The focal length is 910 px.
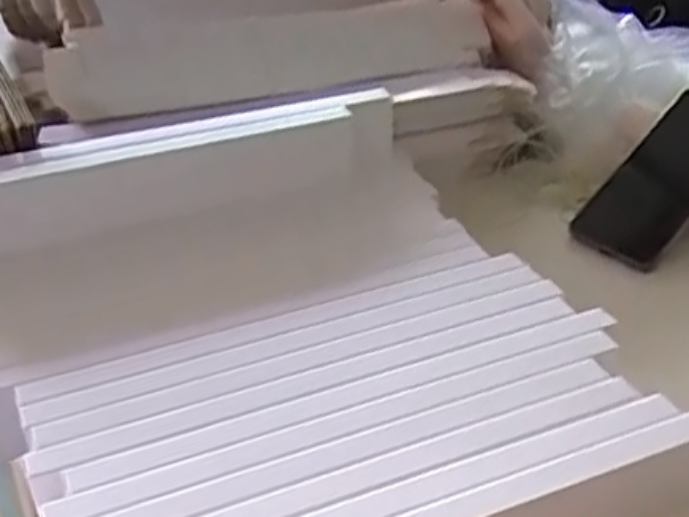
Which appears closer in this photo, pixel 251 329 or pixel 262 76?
pixel 251 329

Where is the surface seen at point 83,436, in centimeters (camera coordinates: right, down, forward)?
(-13.1, 8.9, 46.1)

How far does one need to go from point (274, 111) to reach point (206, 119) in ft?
0.155

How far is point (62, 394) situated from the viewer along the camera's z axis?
48.5cm

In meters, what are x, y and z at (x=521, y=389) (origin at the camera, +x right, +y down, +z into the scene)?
(0.093, 0.069, 0.472)

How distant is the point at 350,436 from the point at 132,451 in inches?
4.23

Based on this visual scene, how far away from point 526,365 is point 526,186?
0.289 meters

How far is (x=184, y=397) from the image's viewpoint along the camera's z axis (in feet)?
1.565

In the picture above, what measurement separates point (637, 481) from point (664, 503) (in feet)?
0.095

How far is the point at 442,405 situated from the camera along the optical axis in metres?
0.468

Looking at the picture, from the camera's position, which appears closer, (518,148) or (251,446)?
(251,446)

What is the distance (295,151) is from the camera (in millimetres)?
655

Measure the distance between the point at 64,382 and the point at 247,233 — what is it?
25.7 cm

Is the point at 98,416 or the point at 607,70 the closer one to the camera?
the point at 98,416

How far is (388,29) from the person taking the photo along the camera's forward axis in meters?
0.941

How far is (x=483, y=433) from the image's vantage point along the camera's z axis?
45.0 centimetres

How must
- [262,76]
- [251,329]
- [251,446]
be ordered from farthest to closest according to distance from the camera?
[262,76] → [251,329] → [251,446]

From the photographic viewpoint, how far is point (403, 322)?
0.516m

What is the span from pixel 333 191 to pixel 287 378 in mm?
246

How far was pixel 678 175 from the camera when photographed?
2.141 feet

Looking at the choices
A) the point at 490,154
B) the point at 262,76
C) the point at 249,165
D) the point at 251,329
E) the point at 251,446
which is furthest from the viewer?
the point at 262,76

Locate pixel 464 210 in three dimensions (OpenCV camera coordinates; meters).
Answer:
(0.100, -0.040, 0.747)

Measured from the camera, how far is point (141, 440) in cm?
45.6
